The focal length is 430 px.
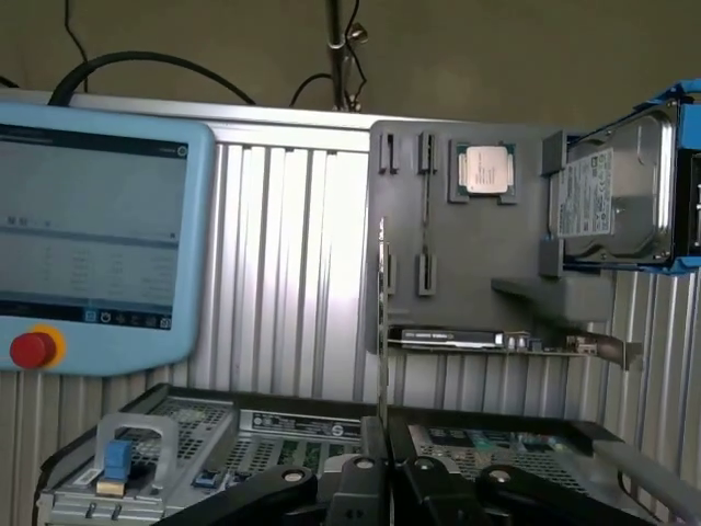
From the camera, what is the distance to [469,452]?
352 mm

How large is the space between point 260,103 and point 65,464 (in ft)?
3.84

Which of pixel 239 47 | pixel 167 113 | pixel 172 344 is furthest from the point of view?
pixel 239 47

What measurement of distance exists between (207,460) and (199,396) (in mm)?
110

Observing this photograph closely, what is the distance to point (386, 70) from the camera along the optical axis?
125.5 centimetres

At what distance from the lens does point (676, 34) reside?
127.6 centimetres

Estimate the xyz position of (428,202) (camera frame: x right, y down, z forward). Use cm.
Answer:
(7.4, -6.1, 40.1)

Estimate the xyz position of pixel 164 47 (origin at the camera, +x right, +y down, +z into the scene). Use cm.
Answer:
(-53.9, -64.3, 124.5)

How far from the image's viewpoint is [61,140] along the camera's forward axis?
36.9 cm

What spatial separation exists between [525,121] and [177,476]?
51.62 inches

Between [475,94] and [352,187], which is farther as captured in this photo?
[475,94]

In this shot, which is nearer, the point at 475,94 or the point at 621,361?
the point at 621,361

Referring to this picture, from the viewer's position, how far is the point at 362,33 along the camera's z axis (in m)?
0.58

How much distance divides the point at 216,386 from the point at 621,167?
38.0cm

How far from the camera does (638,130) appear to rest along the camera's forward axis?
28.1 cm

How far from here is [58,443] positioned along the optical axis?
399mm

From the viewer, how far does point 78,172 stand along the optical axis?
0.37 meters

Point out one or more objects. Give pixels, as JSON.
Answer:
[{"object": "ram", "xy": [381, 329]}]
